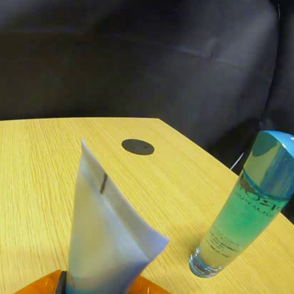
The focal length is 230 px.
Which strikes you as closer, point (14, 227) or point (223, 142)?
point (14, 227)

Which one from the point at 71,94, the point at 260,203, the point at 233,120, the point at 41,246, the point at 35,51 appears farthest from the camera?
the point at 233,120

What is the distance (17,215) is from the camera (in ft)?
0.557

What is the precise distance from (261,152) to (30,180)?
0.223 meters

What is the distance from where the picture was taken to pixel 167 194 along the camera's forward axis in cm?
26.3

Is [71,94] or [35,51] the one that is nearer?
[35,51]

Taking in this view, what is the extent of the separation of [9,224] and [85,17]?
374 mm

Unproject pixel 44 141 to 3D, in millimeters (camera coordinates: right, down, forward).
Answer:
(-147, -12, 302)

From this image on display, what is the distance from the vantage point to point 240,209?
0.432 feet

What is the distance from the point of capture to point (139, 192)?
0.252 m

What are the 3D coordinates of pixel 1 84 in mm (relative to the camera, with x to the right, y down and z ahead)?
(-231, -129, 304)

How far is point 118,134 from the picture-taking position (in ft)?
1.237

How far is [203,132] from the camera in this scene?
1.908 ft

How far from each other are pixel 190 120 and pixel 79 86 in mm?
284

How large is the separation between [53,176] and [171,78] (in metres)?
0.349

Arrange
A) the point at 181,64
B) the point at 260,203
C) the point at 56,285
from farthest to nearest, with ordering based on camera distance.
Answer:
the point at 181,64 > the point at 260,203 > the point at 56,285

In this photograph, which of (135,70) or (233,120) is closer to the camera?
(135,70)

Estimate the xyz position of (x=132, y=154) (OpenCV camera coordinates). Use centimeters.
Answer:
(-2.1, 1.2, 32.7)

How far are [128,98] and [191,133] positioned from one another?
205mm

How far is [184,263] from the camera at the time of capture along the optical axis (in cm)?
17.4

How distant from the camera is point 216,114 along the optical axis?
566 millimetres

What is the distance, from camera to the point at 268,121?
1.864 feet

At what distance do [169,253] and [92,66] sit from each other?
13.94 inches
